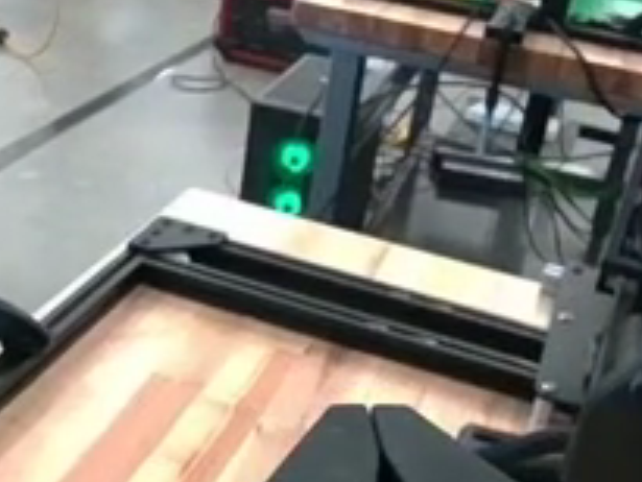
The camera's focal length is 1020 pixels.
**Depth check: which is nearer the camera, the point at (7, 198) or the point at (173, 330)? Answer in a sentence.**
Of the point at (7, 198) and the point at (173, 330), nearest the camera position is the point at (173, 330).

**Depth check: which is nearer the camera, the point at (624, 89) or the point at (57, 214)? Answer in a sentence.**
Of the point at (624, 89) and the point at (57, 214), nearest the camera position is the point at (624, 89).

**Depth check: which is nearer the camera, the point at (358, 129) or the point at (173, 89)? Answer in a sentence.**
Of the point at (358, 129) and the point at (173, 89), nearest the camera position is the point at (358, 129).

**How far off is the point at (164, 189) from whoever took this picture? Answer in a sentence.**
The point at (164, 189) is at a depth of 3.1 m.

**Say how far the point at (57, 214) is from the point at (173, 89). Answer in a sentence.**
The distance separating the point at (57, 214) and the point at (173, 89) is roughly 1.2 m.

